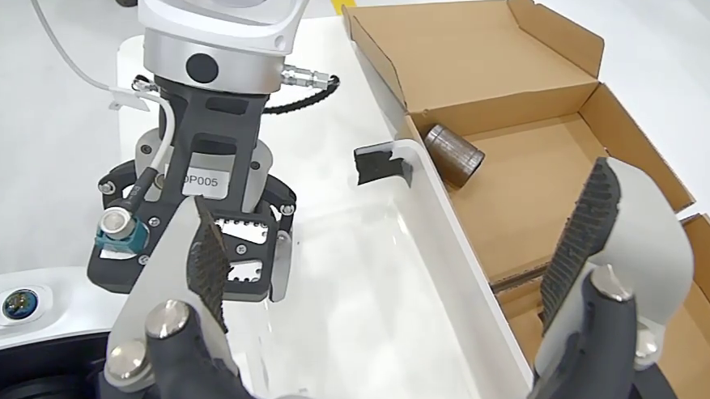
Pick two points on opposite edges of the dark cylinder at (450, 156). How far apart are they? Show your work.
Real size ≈ 7.4 cm
Edge pixels: (423, 136), (473, 174)
Size in pixels = √((473 − 423)² + (174 − 136)²) = 63 px
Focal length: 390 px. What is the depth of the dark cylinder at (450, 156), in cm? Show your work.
Depth = focal length × real size / size in pixels = 390 × 7.4 / 63 = 45.8 cm
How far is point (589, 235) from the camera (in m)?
0.09
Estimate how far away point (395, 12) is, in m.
0.63
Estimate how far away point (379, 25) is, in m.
0.61
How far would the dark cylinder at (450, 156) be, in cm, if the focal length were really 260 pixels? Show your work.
Depth = focal length × real size / size in pixels = 260 × 7.4 / 63 = 30.5 cm
